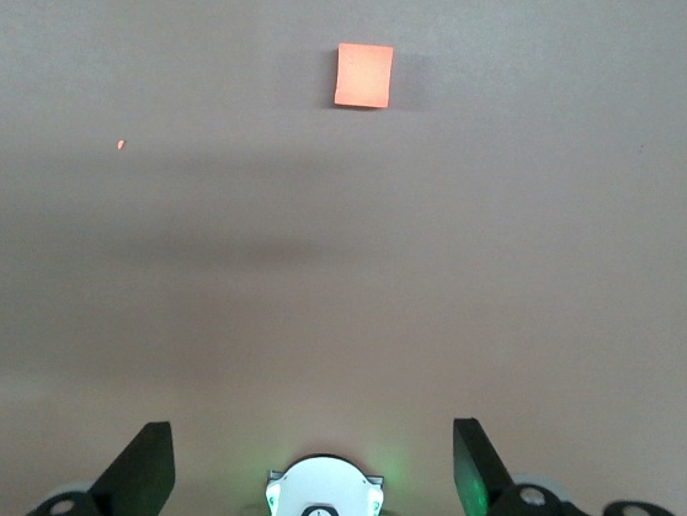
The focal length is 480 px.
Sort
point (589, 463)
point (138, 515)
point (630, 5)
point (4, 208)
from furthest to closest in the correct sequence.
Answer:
point (589, 463)
point (4, 208)
point (630, 5)
point (138, 515)

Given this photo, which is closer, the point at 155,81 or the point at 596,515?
the point at 155,81

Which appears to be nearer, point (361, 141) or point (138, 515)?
point (138, 515)

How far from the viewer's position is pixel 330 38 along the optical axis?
56.3 centimetres

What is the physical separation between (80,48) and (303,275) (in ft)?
1.305

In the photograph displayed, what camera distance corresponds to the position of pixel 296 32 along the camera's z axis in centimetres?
56.3

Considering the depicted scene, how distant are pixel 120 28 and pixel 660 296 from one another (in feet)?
2.578

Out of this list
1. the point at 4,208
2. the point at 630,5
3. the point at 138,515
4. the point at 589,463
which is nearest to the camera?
the point at 138,515

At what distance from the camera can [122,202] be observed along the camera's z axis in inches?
25.31

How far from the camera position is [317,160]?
24.10 inches

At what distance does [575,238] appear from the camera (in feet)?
2.066

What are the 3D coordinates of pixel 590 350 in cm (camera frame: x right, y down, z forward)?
(35.7, 13.4, 68.5)

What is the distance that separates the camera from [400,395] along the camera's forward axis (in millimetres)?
725

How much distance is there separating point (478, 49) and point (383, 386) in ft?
1.572

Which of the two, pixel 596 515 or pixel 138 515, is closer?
pixel 138 515

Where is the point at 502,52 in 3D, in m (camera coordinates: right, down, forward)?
(0.189, -0.244, 0.558)

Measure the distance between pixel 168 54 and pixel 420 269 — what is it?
422 mm

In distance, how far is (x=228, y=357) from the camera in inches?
28.23

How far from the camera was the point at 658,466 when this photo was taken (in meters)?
0.747

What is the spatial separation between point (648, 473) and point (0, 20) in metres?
1.116

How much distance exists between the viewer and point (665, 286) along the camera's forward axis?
0.646 m

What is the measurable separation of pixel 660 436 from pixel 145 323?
0.802m

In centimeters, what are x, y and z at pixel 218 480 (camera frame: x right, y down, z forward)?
(-20.9, 37.4, 79.9)
